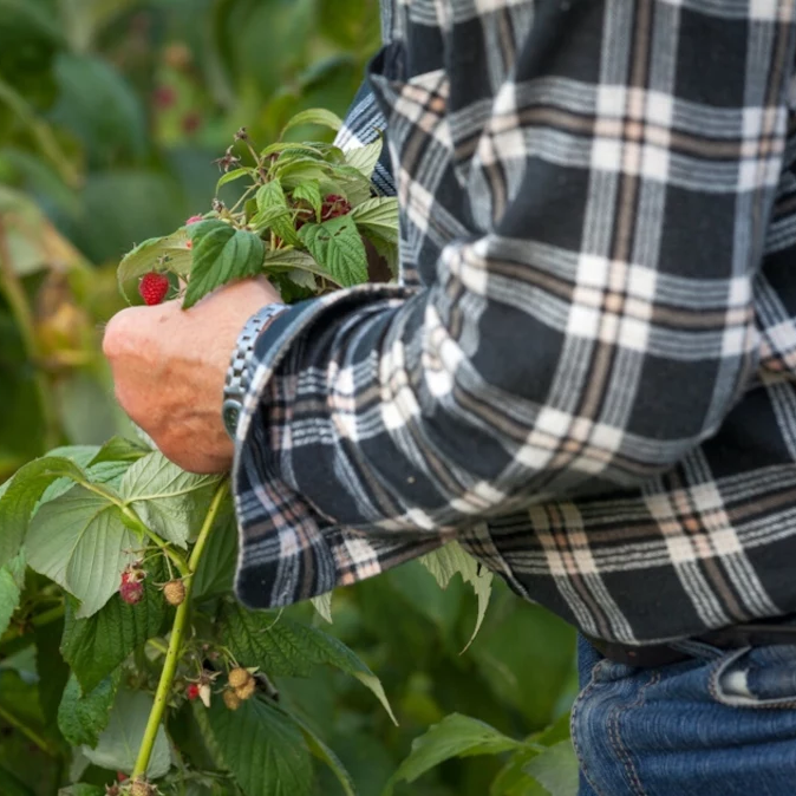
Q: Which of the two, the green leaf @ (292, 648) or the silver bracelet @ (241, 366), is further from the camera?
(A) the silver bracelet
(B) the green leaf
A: B
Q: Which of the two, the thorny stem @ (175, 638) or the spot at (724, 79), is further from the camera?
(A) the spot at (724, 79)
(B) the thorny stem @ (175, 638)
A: B
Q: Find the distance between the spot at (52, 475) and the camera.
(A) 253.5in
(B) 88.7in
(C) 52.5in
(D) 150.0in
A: C
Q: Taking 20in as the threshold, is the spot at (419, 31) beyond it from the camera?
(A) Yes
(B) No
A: A
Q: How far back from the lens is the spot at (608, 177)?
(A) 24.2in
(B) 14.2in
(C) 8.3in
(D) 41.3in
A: D
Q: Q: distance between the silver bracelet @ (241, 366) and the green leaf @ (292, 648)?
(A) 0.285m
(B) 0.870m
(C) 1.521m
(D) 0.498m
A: A
